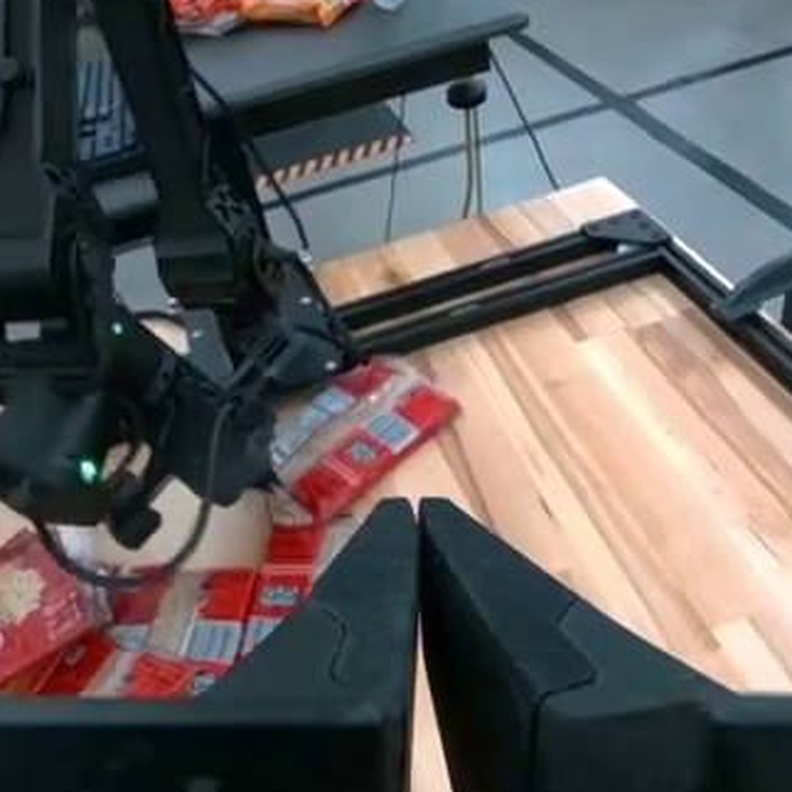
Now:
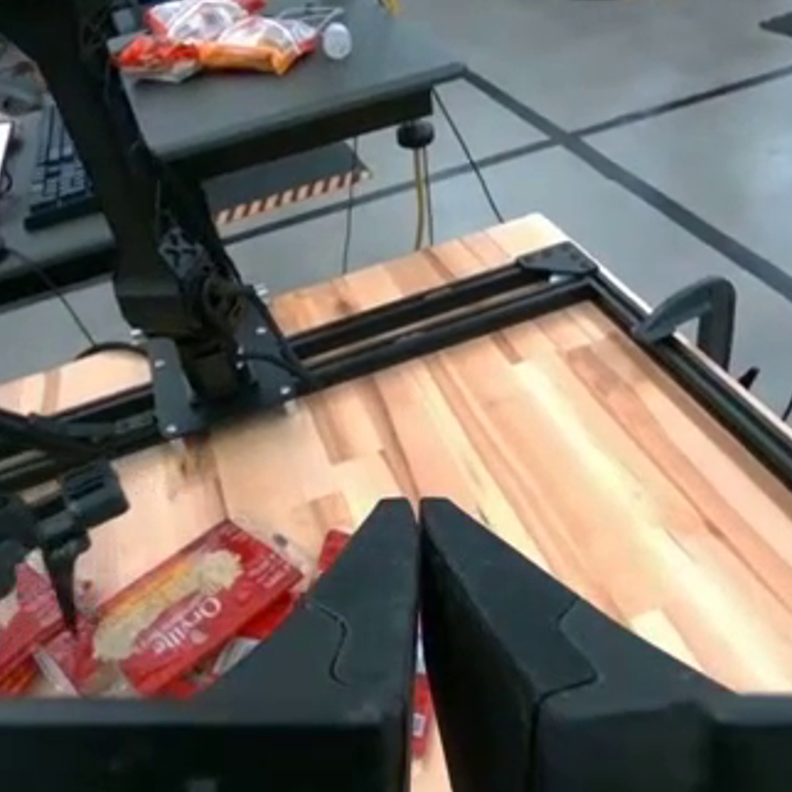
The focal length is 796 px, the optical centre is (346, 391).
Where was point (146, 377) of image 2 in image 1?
[184, 348]
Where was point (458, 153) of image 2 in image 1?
[511, 114]
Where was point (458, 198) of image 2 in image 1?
[509, 163]
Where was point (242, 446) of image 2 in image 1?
[290, 425]
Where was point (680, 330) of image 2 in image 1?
[765, 307]
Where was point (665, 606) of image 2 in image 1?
[751, 615]
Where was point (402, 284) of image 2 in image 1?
[455, 253]
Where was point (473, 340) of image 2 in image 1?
[533, 315]
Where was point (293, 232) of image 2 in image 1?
[333, 198]
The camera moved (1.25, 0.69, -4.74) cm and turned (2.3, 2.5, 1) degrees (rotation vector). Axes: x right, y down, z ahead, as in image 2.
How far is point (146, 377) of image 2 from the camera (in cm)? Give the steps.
Same point in image 1: (184, 348)
Lens distortion: small
With the camera's turn undone = (184, 348) rotated by (-2.3, -2.5, -1) degrees = (147, 383)
Parallax in y = 383 − 377 = 6 px, too small to triangulate
Depth ≈ 80.9 cm
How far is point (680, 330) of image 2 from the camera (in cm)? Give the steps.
Same point in image 1: (765, 307)
Lens distortion: small
With the camera's turn undone = (765, 307) rotated by (-2.3, -2.5, -1) degrees = (719, 334)
Parallax in x = 719 − 680 = 39 px
Pixels from centre = 719 − 346 = 373 px
Depth = (focal length × move right − pixels from centre × move ahead) ÷ parallax = (796 × 1.25 − 373 × (-4.74)) ÷ 39 = (995 − (-1768.02)) ÷ 39 = 2763.02 ÷ 39 = 70.8 cm
